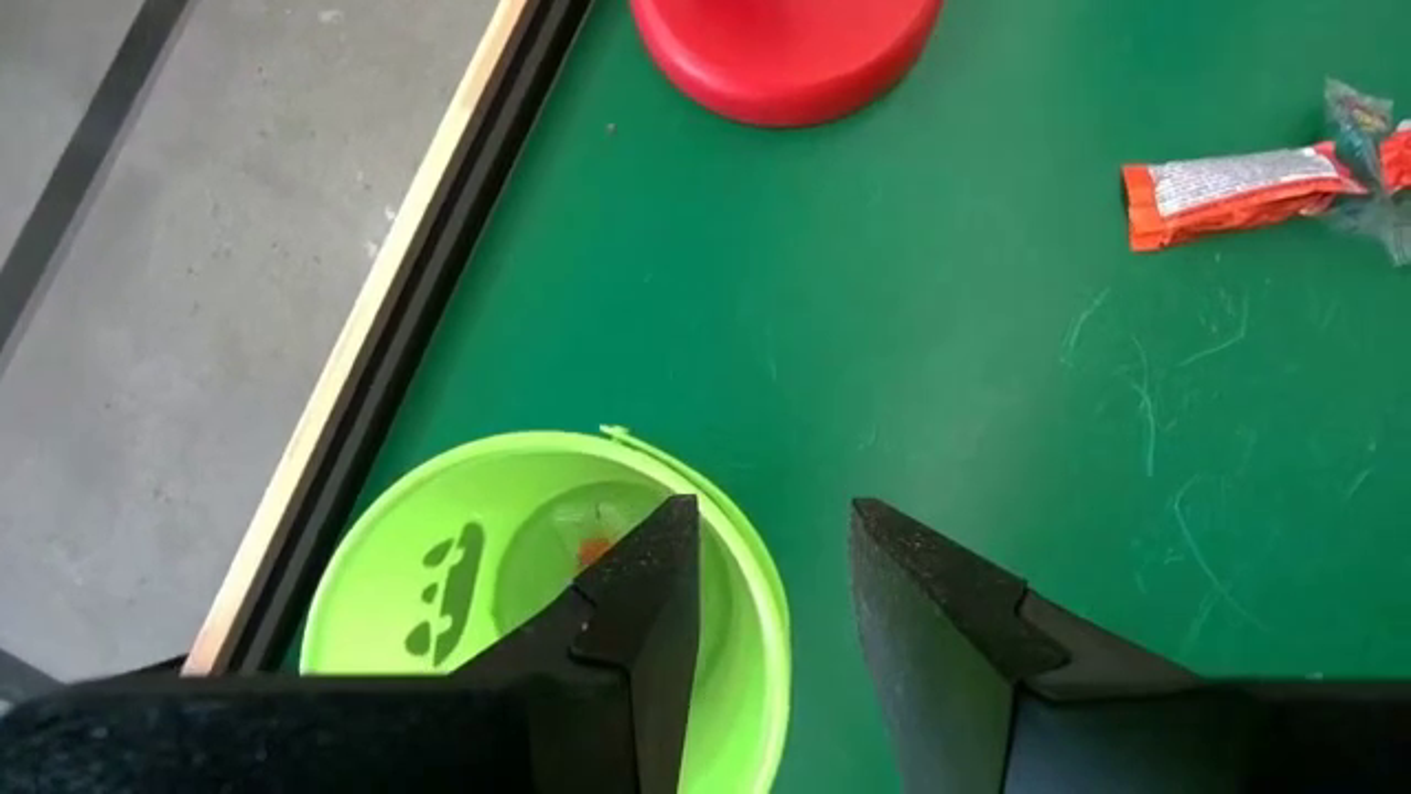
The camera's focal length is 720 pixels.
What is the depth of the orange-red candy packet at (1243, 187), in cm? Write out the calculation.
Real size ≈ 3.3 cm
Opposite edges: (1239, 154), (1248, 229)
Size in pixels = √((1248 − 1239)² + (229 − 154)²) = 76 px
Depth = focal length × real size / size in pixels = 720 × 3.3 / 76 = 31.3 cm
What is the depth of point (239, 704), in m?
0.035
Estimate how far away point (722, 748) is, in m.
0.236
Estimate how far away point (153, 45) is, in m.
1.254
